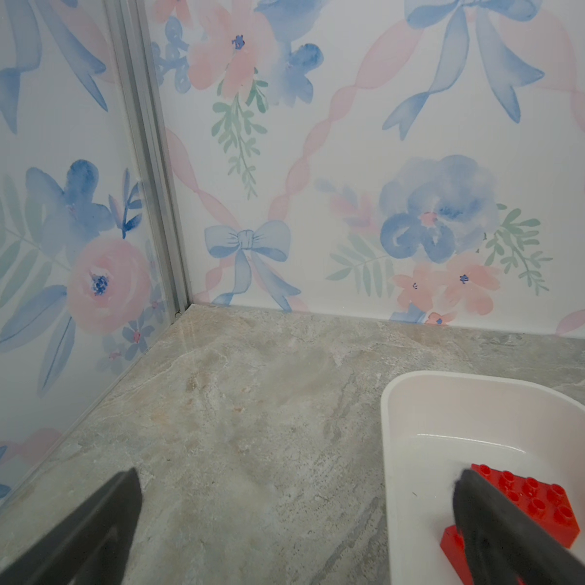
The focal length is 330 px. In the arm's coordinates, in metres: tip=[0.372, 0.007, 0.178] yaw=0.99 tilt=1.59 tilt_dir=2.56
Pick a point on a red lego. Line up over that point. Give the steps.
Red lego: at (542, 500)
Spot straight below the gripper: below the picture
Offset right in the picture ~ 0.174 m
Offset up in the picture ~ 0.087 m
Picture right, in the arm's axes = (cos(yaw), sin(yaw)) = (cos(0.99), sin(0.99)) = (0.549, 0.836)
Picture up, in the arm's axes = (-sin(yaw), cos(yaw)) = (-0.836, 0.549)
Move = offset right * picture right + offset up * picture up = 0.174 * (0.549, 0.836) + 0.087 * (-0.836, 0.549) = (0.023, 0.193) m
Target = tip + move = (0.372, 0.007) + (0.023, 0.193) = (0.395, 0.200) m
Distance to move = sqrt(0.023**2 + 0.193**2) = 0.194 m
Lined up before moving (within 0.02 m)? 0.194 >= 0.02, so no
